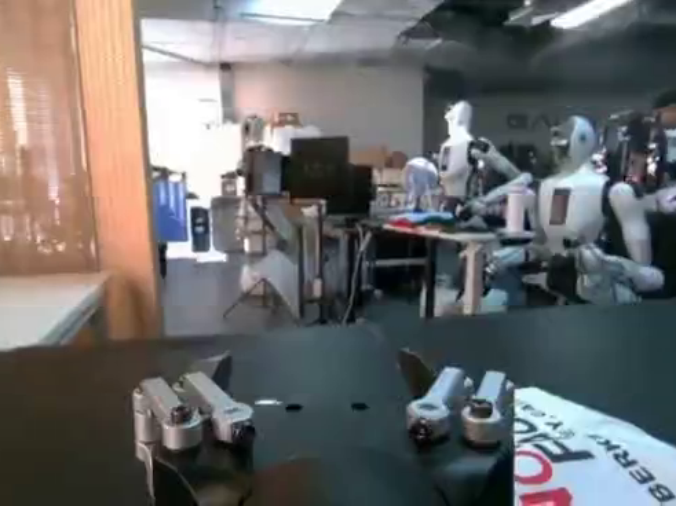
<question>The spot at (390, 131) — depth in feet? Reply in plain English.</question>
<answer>In camera coordinates, the spot at (390, 131) has a depth of 24.7 ft.</answer>
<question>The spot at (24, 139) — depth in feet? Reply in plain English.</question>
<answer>In camera coordinates, the spot at (24, 139) has a depth of 4.0 ft.</answer>
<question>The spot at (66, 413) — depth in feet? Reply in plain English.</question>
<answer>In camera coordinates, the spot at (66, 413) has a depth of 1.4 ft.</answer>
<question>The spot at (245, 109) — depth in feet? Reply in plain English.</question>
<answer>In camera coordinates, the spot at (245, 109) has a depth of 22.4 ft.</answer>
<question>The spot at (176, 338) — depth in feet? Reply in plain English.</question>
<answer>In camera coordinates, the spot at (176, 338) has a depth of 2.1 ft.</answer>
